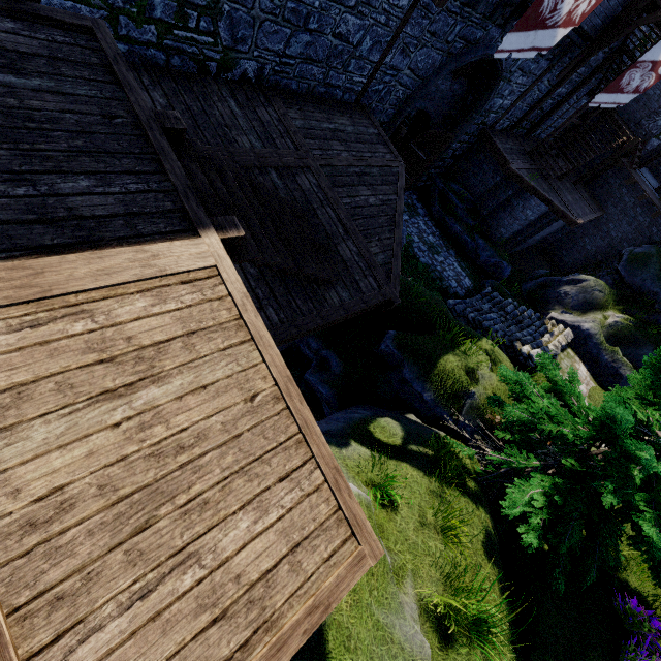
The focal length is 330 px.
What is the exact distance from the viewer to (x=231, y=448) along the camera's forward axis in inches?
97.9

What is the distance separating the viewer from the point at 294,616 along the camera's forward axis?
2230mm

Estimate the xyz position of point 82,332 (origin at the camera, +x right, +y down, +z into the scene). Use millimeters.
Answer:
(-1747, 11, 2324)

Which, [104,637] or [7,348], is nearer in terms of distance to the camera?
[104,637]

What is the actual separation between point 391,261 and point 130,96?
19.0 feet

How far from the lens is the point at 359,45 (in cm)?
855

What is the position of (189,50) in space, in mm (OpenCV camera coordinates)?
(-2849, -5667, 6680)

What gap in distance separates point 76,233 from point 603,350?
17.1 meters

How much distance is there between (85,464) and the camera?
2033 mm

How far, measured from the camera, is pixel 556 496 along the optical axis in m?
4.93

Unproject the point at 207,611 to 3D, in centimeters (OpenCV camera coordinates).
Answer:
(-76, 173, 203)

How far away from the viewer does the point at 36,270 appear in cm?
230

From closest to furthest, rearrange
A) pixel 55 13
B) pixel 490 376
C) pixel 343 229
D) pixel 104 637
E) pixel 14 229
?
pixel 104 637
pixel 14 229
pixel 55 13
pixel 343 229
pixel 490 376

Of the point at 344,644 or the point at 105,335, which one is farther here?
the point at 344,644

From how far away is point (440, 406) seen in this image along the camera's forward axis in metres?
7.88

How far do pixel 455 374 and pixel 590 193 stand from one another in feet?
72.6

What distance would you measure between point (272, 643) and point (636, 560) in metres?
8.34

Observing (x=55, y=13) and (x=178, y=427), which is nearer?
(x=178, y=427)

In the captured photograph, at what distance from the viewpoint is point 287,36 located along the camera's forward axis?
7.42 meters

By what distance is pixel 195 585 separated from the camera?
207 centimetres

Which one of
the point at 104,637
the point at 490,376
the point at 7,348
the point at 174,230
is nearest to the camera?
the point at 104,637

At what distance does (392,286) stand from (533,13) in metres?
6.39

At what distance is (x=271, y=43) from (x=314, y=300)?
6.04 meters
